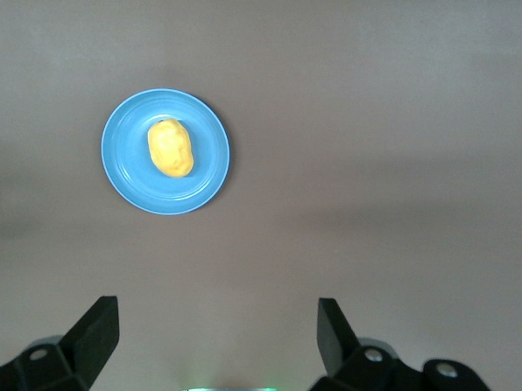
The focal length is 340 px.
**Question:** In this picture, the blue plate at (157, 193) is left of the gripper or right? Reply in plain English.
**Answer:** Left, that's it.

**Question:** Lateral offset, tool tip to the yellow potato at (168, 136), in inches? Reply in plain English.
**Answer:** For the yellow potato at (168, 136): 3.7 inches left.

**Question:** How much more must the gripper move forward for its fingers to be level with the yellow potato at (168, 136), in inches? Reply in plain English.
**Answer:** That'd be 13.4 inches.

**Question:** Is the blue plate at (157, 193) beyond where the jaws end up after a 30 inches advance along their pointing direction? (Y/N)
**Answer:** N.

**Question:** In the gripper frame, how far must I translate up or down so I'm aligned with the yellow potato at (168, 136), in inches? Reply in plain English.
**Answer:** Shift 3.4 inches up to line up.

